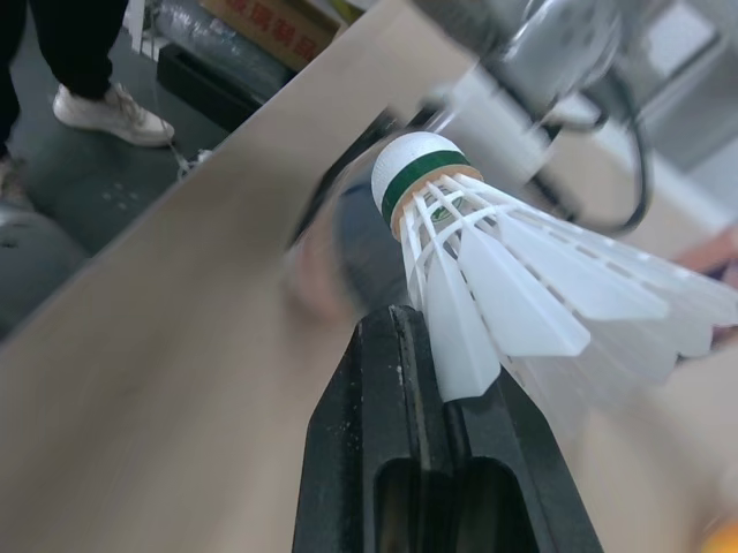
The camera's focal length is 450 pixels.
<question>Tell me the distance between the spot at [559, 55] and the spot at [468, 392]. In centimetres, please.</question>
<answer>19.7cm</answer>
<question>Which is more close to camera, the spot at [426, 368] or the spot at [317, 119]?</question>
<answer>the spot at [426, 368]</answer>
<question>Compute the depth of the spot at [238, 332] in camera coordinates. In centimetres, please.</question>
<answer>22.1cm</answer>
